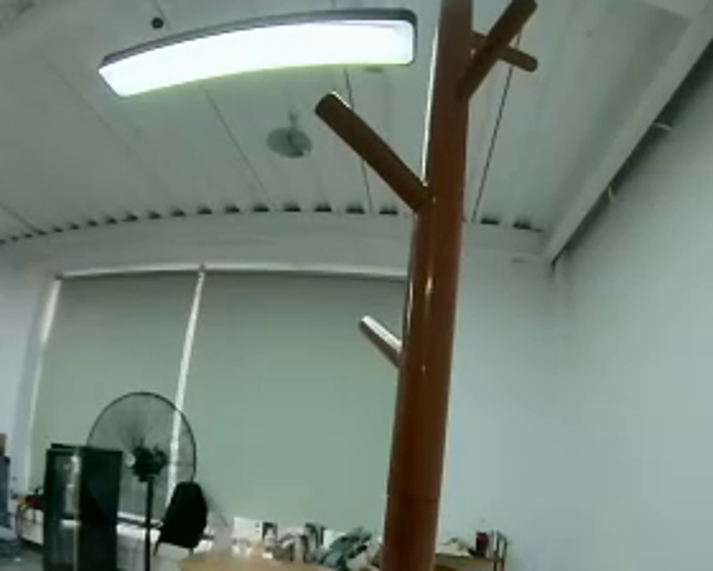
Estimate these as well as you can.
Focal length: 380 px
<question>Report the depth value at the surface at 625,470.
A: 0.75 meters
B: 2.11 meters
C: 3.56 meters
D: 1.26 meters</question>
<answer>D</answer>
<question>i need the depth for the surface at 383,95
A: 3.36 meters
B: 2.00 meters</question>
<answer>B</answer>
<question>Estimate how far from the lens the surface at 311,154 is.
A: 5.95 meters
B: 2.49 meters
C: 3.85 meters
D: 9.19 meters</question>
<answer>B</answer>
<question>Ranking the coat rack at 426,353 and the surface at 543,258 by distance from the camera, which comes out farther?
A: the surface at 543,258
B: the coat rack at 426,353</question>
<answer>A</answer>
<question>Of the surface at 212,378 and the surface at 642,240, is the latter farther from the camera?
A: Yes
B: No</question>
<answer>B</answer>
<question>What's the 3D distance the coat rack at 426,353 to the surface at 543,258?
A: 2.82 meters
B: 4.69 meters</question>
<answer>A</answer>
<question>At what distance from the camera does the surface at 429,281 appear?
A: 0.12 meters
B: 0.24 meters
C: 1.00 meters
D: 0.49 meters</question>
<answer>B</answer>
